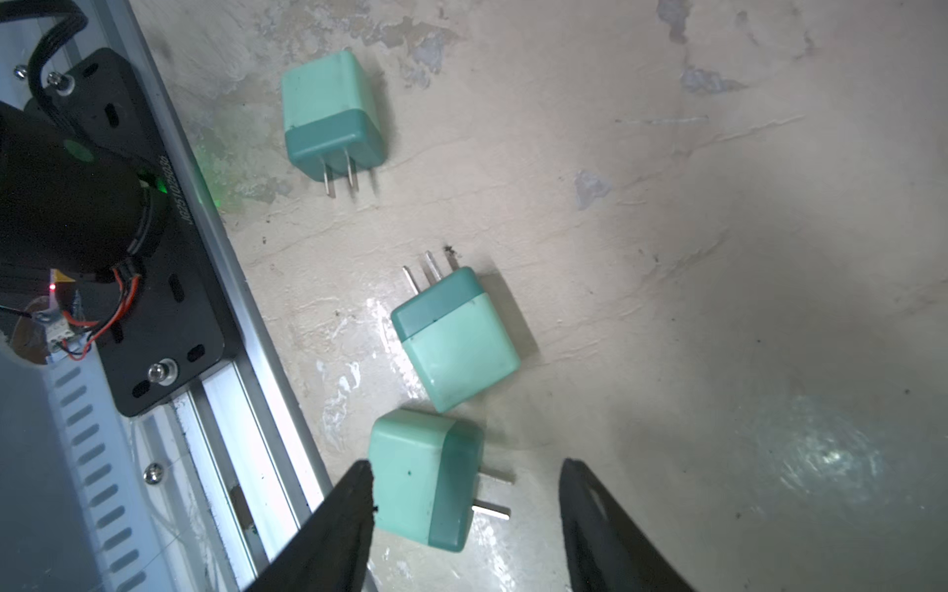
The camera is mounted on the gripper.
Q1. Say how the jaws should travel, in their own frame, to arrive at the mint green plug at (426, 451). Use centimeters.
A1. It's 1.8 centimeters to the left, 2.5 centimeters down and 3.1 centimeters forward.

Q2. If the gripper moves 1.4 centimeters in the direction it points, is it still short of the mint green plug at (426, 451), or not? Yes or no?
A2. Yes.

